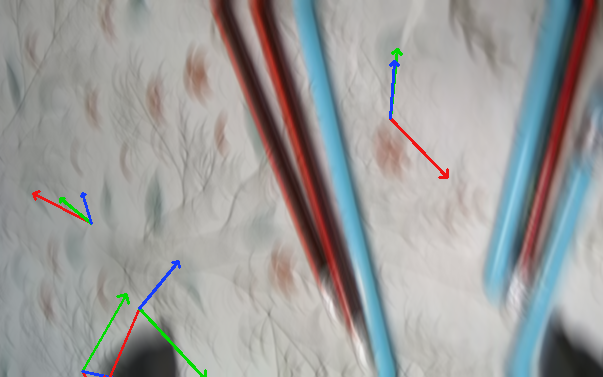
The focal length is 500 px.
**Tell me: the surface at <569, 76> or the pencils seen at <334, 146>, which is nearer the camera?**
surface at <569, 76>

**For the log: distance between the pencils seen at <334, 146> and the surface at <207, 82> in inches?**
3.0

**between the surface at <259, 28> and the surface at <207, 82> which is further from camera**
surface at <207, 82>

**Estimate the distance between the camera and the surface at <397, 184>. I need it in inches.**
7.6

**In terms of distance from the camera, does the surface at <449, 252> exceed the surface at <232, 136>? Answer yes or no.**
no

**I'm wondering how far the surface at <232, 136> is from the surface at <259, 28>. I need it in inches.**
2.2

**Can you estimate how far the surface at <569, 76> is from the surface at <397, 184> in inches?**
3.0

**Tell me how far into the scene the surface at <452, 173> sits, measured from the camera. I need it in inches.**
7.0

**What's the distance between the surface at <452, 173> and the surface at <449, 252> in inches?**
1.2

